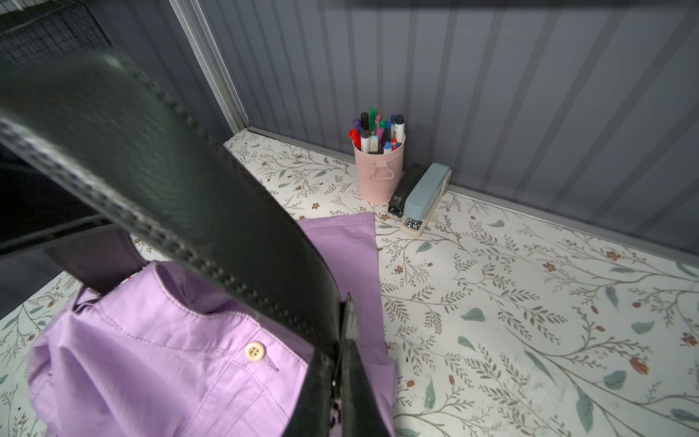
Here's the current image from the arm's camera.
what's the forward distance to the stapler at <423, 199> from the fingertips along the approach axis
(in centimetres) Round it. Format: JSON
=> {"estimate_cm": 31}
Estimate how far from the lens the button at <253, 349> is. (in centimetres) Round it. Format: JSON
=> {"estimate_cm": 20}
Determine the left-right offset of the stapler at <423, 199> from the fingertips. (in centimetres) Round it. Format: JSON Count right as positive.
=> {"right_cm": 14}
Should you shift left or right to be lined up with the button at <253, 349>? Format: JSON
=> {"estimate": "left"}
